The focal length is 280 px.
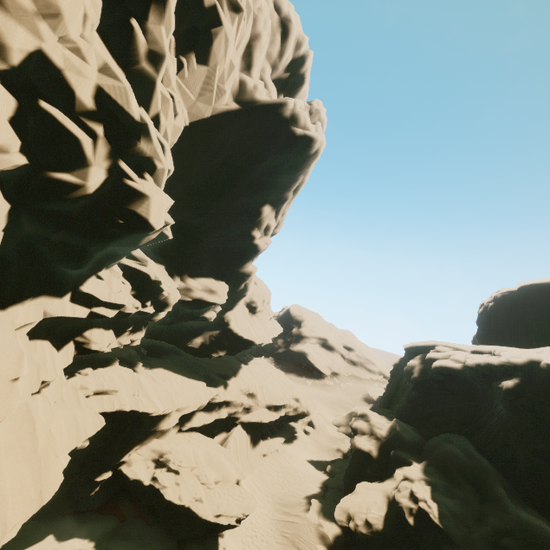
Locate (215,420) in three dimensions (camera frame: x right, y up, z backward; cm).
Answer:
(-680, -1649, -3147)

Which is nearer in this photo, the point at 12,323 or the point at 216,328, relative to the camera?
the point at 12,323

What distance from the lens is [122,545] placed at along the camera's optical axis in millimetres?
17477

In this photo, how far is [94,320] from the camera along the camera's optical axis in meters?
15.8

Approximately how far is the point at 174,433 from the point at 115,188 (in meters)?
22.1

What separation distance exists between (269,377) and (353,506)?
2384cm

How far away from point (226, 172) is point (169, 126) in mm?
10558

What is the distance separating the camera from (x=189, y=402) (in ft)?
83.3

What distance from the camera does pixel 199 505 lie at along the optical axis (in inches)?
743

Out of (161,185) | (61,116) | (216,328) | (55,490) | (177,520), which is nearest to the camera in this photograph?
(61,116)

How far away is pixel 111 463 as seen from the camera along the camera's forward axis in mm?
19237

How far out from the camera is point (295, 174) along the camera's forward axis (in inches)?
1223

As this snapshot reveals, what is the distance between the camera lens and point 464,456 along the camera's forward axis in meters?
22.8

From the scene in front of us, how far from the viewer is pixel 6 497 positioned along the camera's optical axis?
7.84 meters

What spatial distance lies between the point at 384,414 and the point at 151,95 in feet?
134

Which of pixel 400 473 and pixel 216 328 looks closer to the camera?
pixel 400 473

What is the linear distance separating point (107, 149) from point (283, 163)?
21.5 metres

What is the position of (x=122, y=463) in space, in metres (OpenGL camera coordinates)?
(-11.04, -13.65, -20.08)

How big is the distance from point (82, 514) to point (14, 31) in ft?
86.3

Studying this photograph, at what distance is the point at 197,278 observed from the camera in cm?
2749

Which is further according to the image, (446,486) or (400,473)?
(400,473)

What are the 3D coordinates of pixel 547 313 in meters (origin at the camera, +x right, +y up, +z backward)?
(38.24, -5.45, -38.86)

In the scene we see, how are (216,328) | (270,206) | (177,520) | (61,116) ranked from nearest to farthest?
(61,116), (177,520), (270,206), (216,328)
